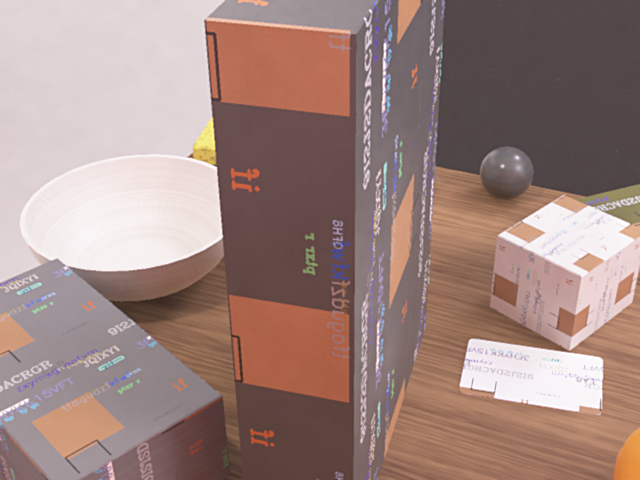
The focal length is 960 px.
Depth to the spot at (253, 35), please.
[1] 545 millimeters
[2] 846 millimeters
[3] 351 millimeters
[4] 1314 millimeters
=> 3
Tell me the distance between the camera and the ball at (506, 173).
[1] 1091 millimeters
[2] 535 millimeters
[3] 764 millimeters
=> 3
Distance, the bowl at (130, 224) to the card at (533, 376)?
[1] 599 millimeters
[2] 330 millimeters
=> 2
Depth estimate for the bowl at (130, 224), please.
[1] 749 millimeters
[2] 1092 millimeters
[3] 514 millimeters
[4] 353 millimeters
=> 1
What is the depth value of the spot at (190, 413)?
[1] 500 millimeters
[2] 977 millimeters
=> 1
Which one is deeper in the image, the spot at (356, 242) or the spot at (207, 349)?
[1] the spot at (356, 242)
[2] the spot at (207, 349)
=> 2
